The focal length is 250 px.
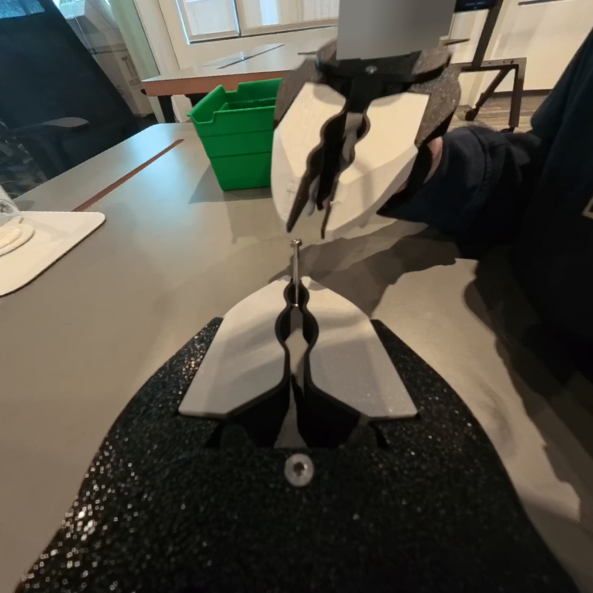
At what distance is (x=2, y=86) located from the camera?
2.533 feet

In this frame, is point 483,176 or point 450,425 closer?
point 450,425

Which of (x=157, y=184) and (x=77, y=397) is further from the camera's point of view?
(x=157, y=184)

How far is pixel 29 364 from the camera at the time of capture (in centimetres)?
20.3

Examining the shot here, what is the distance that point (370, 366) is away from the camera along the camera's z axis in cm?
7.7

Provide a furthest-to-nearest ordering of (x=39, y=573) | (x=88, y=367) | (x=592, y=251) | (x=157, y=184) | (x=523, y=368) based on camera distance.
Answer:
(x=157, y=184) → (x=88, y=367) → (x=523, y=368) → (x=592, y=251) → (x=39, y=573)

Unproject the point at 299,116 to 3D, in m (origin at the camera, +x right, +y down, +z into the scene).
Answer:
(0.002, -0.091, 0.126)

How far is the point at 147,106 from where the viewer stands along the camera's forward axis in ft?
11.51

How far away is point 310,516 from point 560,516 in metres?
0.16

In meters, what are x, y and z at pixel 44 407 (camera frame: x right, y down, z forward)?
(-0.180, 0.079, 0.178)

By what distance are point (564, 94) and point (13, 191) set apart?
3.44 meters

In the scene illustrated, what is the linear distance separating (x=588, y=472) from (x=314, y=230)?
0.888 ft

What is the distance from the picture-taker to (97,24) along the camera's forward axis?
2.81 meters

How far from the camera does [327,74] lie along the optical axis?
0.14 metres

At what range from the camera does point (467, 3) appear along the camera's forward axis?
177.0 centimetres

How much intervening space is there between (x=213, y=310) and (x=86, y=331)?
4.48 inches

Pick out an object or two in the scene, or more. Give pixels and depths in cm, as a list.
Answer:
- grey table (128,320): 22.7 cm
- dark sleeve (465,179): 20.1 cm
- green plastic bin (237,141): 33.0 cm
- white mat (48,244): 32.0 cm

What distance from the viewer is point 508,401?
0.508 ft
